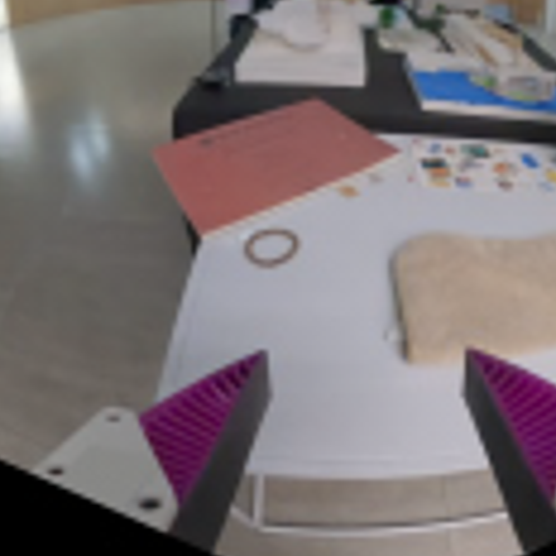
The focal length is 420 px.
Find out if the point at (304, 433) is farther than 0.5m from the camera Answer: no
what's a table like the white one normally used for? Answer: putting things on
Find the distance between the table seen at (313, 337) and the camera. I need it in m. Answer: 0.463
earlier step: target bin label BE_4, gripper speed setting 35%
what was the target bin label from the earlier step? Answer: BE_4
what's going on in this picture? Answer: a gripper with purple ridged pads is held over a white table with a reddish folder, a small ring, a beige cloth item and some stickers, with more clutter on a dark surface behind.
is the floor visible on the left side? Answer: yes, it is
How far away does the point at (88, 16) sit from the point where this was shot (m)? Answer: 5.003
